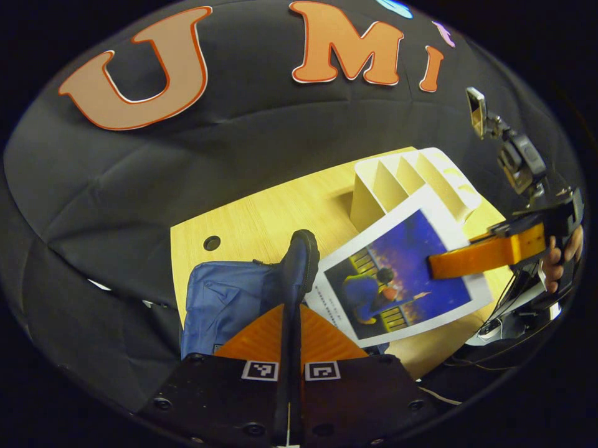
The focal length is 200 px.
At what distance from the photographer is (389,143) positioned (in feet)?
2.347

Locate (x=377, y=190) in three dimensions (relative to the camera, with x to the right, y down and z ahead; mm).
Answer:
(226, -109, 536)

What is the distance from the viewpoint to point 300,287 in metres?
0.148

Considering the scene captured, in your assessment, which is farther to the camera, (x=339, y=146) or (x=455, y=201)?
(x=339, y=146)

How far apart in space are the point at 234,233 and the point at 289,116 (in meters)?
0.414

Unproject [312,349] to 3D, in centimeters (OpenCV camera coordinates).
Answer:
(0.8, 7.3, 8.3)

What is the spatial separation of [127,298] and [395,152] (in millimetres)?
1305

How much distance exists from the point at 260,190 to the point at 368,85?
21.00 inches

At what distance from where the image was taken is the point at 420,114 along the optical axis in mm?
615

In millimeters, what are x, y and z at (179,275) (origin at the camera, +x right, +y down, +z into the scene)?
(-352, 174, 497)

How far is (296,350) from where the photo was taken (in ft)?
0.274

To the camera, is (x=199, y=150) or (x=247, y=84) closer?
(x=247, y=84)

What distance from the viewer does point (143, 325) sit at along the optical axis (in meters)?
0.495

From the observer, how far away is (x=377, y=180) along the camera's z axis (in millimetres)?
510

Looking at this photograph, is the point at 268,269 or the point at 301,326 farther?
the point at 268,269

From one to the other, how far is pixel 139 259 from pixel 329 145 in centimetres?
79.2

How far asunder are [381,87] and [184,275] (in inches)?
34.42

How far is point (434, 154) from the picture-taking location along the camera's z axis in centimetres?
49.3

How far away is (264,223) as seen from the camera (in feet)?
1.962

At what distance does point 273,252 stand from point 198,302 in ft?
0.836

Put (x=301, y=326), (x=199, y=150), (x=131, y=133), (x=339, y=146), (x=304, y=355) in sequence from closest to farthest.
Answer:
(x=304, y=355), (x=301, y=326), (x=131, y=133), (x=199, y=150), (x=339, y=146)

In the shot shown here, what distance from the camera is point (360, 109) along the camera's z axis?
0.505 metres

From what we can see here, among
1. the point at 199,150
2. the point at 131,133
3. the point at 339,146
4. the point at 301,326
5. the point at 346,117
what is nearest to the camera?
the point at 301,326
